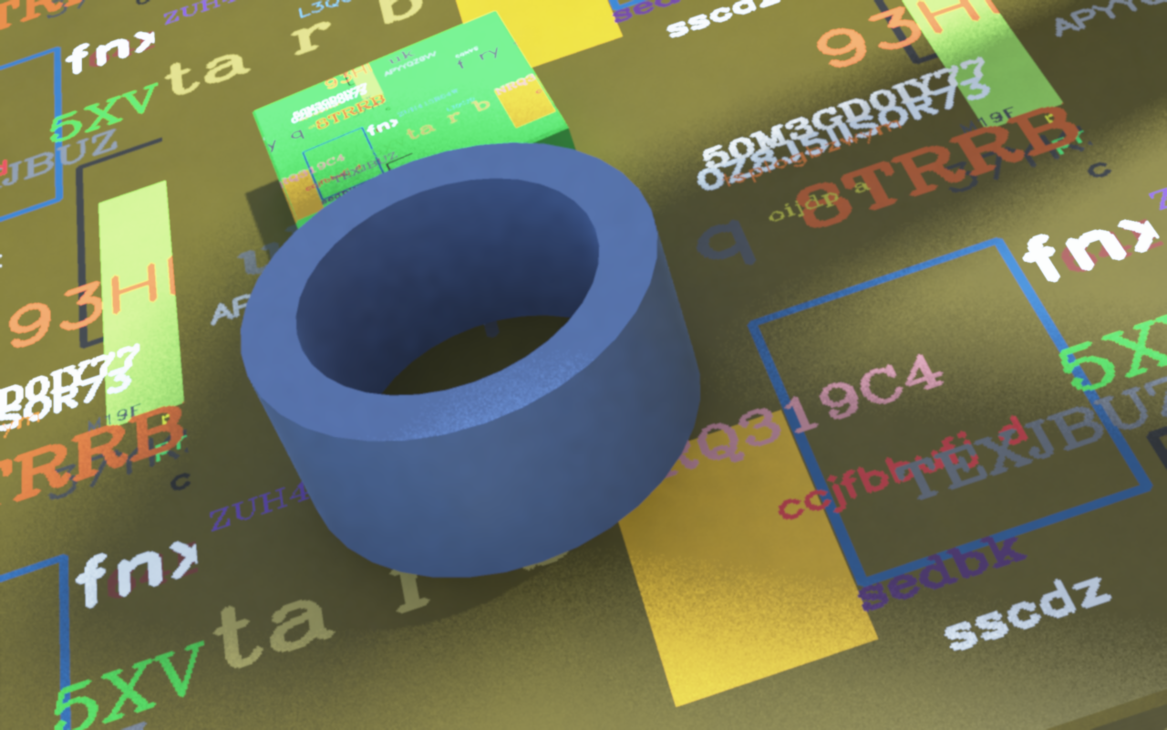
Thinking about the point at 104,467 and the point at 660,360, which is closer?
the point at 660,360

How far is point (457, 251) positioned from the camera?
521 mm

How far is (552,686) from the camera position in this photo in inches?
17.48

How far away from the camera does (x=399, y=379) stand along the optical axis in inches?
20.92

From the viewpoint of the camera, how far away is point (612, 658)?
446 millimetres

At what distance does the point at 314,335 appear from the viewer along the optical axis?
495 mm

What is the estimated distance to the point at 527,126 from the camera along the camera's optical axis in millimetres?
553

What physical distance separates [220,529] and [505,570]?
0.270 ft

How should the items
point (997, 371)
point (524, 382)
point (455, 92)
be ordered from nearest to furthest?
point (524, 382) < point (997, 371) < point (455, 92)

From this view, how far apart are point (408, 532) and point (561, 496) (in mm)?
37

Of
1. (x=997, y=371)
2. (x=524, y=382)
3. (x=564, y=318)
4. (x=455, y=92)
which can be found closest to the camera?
(x=524, y=382)

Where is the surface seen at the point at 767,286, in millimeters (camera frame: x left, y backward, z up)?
(-48, -520, 20)

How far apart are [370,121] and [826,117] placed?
13.1 centimetres

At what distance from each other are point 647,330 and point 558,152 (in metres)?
0.067

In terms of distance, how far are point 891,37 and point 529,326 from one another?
0.474ft

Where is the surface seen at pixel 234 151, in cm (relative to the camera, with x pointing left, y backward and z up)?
(11.0, -62.9, 6.7)

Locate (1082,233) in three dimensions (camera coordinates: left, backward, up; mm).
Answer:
(-126, -505, 33)

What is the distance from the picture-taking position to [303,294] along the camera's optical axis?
490mm

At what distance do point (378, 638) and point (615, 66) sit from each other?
21.8 centimetres

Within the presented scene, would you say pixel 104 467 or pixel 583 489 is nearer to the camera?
pixel 583 489

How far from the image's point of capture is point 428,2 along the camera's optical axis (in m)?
0.663

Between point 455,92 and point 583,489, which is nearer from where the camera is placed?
point 583,489

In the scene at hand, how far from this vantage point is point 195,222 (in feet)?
1.991
